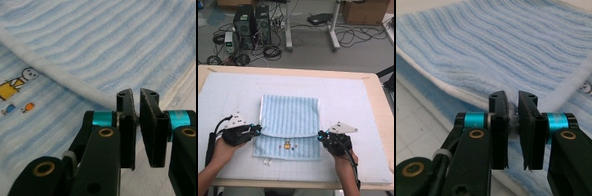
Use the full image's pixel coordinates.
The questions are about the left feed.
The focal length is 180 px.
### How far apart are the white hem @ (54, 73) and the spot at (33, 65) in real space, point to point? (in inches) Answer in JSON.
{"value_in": 1.1}

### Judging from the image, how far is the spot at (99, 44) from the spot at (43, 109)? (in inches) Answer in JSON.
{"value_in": 3.9}

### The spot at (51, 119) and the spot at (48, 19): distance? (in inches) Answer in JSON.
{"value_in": 6.1}

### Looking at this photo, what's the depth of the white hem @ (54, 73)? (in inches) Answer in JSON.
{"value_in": 6.9}

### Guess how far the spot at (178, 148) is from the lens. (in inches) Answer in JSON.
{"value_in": 2.4}

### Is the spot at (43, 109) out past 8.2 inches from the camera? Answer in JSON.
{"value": false}

